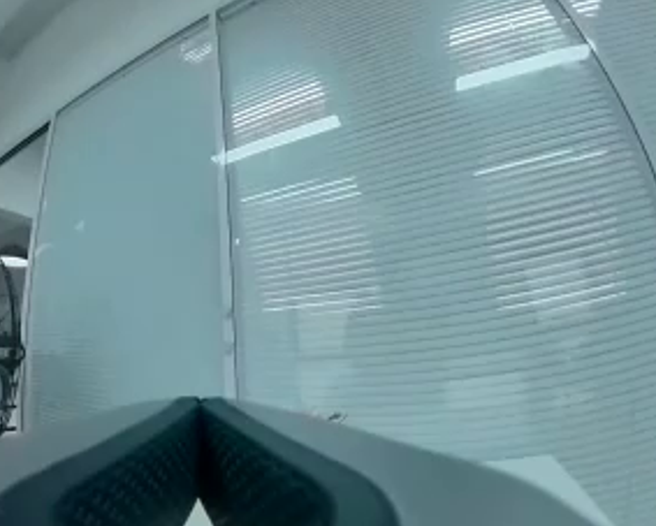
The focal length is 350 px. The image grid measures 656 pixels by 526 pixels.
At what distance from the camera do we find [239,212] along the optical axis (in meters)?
0.996

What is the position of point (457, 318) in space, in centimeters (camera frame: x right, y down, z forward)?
(28.5, 12.1, 80.1)

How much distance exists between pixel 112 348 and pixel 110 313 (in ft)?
0.414

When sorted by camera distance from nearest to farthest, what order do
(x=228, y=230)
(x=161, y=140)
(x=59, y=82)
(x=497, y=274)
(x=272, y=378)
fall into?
(x=497, y=274)
(x=272, y=378)
(x=228, y=230)
(x=161, y=140)
(x=59, y=82)

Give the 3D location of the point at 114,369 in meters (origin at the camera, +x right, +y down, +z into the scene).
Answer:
(-0.692, 0.384, 1.011)

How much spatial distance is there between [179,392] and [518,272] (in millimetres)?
915

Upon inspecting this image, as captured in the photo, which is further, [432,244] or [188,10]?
[188,10]

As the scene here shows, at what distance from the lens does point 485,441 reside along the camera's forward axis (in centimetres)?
73.5

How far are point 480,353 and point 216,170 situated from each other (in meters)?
0.868

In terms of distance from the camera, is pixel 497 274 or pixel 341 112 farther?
pixel 341 112

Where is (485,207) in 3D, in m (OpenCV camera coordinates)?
(0.363, -0.120, 0.824)

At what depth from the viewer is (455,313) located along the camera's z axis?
805 millimetres

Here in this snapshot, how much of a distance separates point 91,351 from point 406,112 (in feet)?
4.210

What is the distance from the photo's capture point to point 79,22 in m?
1.530

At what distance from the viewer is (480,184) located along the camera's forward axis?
83.5 cm

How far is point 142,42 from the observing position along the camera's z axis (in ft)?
4.150

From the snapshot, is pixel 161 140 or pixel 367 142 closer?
pixel 367 142

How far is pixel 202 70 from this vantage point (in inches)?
44.76

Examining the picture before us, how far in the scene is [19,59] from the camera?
5.817 ft

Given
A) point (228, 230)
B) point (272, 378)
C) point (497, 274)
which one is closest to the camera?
point (497, 274)

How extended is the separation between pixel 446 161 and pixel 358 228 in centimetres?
26.9

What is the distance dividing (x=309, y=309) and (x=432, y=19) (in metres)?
0.894

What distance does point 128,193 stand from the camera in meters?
1.131
